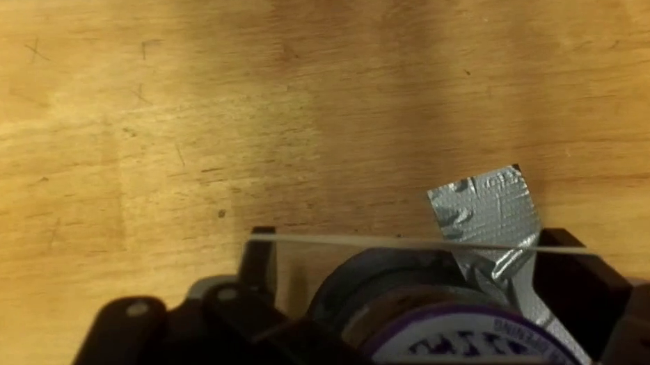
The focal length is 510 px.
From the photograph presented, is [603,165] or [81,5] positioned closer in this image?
[603,165]

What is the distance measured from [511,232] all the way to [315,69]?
0.133 metres

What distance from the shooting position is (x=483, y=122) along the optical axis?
0.881 feet

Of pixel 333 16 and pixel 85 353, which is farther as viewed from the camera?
pixel 333 16

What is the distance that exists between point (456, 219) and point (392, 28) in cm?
10.8

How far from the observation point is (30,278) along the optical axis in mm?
268

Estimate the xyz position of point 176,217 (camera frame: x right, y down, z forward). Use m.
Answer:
(-0.079, 0.018, 0.269)

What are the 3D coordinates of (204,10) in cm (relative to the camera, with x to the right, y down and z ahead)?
(-6.8, -9.7, 28.2)

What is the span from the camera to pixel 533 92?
0.883 feet

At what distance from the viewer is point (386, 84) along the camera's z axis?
10.74 inches

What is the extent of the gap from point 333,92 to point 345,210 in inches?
2.50

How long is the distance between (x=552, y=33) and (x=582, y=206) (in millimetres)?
93

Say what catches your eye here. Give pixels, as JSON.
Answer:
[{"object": "elastic band", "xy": [357, 240]}]

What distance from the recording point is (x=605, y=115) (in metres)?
0.266

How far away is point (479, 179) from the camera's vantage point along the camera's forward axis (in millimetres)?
265

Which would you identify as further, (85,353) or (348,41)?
(348,41)

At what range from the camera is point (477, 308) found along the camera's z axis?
0.127m

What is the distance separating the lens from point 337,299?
250mm
